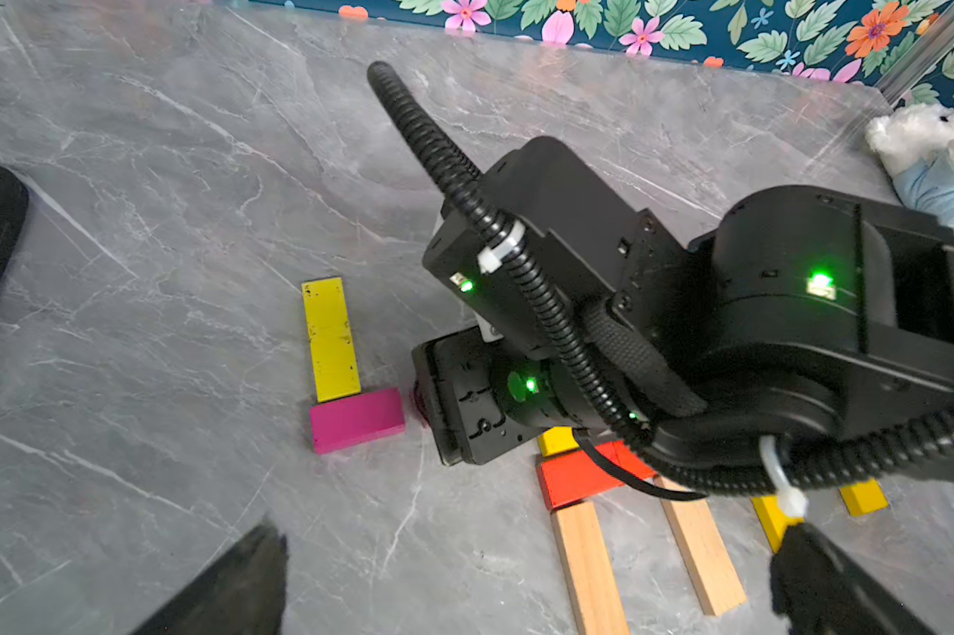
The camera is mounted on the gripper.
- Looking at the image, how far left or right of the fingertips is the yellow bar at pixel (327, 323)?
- 15.8 cm left
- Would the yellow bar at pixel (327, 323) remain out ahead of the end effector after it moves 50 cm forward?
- no
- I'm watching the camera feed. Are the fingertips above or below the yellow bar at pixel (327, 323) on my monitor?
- below
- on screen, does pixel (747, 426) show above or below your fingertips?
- above
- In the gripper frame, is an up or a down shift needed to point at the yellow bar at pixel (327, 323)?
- down
